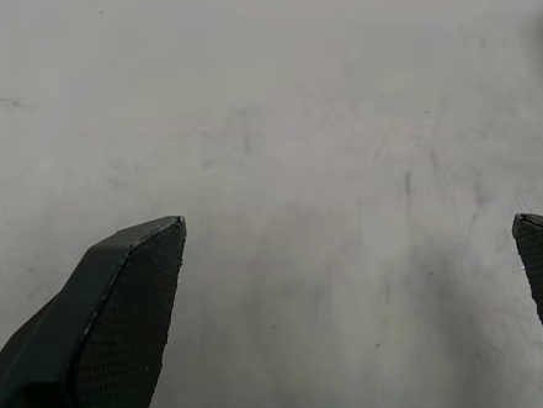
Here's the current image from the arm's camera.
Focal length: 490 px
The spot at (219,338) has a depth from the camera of 3.9 inches.
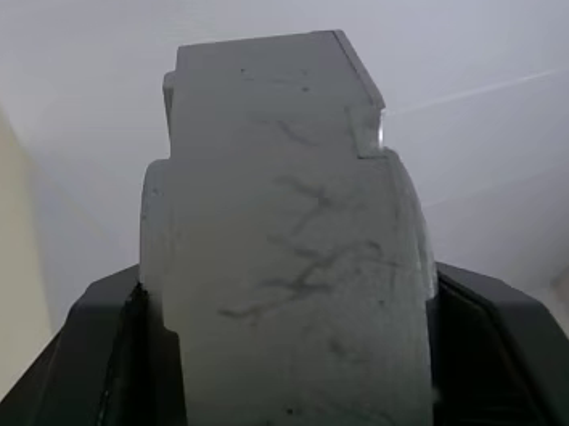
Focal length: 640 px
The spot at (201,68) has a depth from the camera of 4.1 inches.
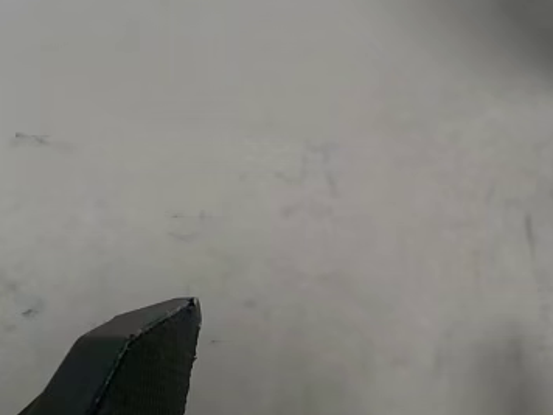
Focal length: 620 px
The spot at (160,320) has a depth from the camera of 3.3 inches.
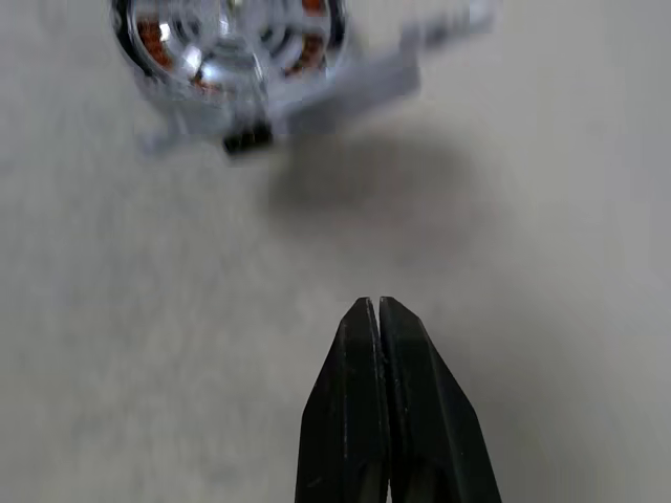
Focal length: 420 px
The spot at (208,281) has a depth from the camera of 5.3 inches.
